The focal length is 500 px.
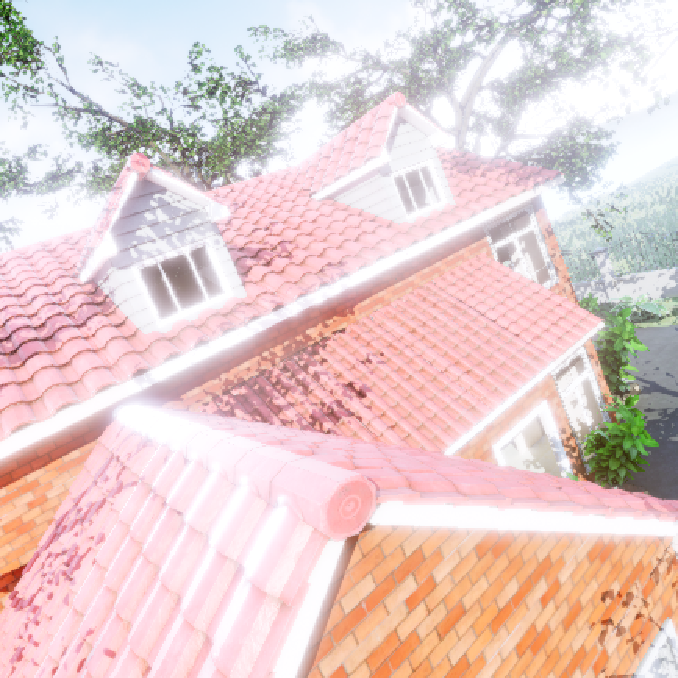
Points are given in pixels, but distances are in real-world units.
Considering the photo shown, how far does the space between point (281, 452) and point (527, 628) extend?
2.18 metres

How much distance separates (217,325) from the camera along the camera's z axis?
26.8 ft

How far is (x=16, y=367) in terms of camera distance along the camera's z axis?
7.68 m

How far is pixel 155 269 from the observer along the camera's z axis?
849cm

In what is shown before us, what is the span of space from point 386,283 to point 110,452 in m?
6.39

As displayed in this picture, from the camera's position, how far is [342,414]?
858 cm

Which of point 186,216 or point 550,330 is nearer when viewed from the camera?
point 186,216

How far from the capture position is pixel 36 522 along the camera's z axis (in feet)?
23.6

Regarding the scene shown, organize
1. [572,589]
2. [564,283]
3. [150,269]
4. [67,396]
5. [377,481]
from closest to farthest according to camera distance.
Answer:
[377,481]
[572,589]
[67,396]
[150,269]
[564,283]

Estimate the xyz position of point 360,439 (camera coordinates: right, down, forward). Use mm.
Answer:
(314, 1513, 7772)

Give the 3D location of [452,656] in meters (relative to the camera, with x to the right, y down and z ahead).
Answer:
(0.71, 1.99, 3.32)

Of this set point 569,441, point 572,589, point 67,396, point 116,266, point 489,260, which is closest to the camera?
point 572,589

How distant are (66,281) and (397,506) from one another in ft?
29.8

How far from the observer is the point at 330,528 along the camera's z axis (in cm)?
247

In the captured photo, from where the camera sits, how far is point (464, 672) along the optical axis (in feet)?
11.0

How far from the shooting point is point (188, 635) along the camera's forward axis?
286 cm

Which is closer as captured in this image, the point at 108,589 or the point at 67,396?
the point at 108,589

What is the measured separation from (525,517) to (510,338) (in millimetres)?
7363

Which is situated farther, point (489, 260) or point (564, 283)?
point (564, 283)

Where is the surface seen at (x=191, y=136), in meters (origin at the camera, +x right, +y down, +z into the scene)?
(-5.62, -7.73, 18.39)

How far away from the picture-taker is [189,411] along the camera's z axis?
7.88 m

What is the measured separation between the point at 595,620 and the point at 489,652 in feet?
3.98

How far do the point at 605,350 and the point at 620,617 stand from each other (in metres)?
10.0
